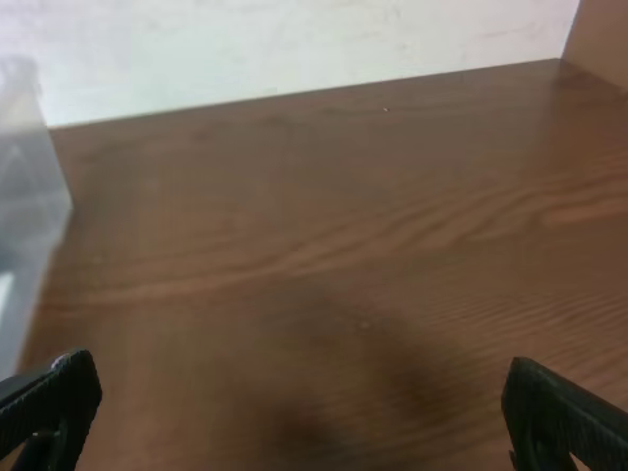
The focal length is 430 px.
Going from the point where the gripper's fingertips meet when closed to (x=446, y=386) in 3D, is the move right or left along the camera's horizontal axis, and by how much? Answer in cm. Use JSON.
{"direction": "right", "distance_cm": 8.2}

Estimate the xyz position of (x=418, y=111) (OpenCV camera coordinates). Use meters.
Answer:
(0.129, -0.154, 0.533)

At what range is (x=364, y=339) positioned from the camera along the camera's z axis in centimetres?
28.0

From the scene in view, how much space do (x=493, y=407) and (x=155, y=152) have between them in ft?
1.370

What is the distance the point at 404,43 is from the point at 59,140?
474 mm

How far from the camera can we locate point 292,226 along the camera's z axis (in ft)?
1.213

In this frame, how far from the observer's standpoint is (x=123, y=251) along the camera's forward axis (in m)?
0.351

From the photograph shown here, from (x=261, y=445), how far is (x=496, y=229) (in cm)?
25.2

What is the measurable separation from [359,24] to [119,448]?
0.543 metres

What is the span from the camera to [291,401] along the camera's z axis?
248 mm

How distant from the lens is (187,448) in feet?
0.746

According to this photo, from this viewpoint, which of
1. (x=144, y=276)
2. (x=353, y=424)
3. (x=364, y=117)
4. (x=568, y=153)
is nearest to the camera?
(x=353, y=424)

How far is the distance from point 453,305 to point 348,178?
17.6cm

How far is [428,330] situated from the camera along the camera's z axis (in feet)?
0.932

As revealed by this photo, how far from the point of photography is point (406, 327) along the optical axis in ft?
0.936

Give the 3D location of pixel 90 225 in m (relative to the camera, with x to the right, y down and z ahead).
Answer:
(-0.206, -0.009, 0.381)

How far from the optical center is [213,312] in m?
0.300

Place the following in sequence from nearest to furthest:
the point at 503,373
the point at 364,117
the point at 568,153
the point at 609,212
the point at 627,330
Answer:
the point at 503,373
the point at 627,330
the point at 609,212
the point at 568,153
the point at 364,117

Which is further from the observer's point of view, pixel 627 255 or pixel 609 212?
pixel 609 212

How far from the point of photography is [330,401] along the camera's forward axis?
247mm

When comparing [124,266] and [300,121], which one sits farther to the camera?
[300,121]

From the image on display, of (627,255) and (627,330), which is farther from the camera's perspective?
(627,255)

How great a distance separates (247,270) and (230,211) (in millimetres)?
81

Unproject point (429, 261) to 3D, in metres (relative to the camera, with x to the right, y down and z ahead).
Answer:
(0.089, 0.020, 0.332)

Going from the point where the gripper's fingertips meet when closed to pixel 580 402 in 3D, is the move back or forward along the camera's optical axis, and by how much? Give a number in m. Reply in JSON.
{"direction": "back", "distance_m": 0.024}

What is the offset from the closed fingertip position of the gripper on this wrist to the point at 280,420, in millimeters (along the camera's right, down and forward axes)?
(-14, 70, 144)

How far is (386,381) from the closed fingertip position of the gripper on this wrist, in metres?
0.177
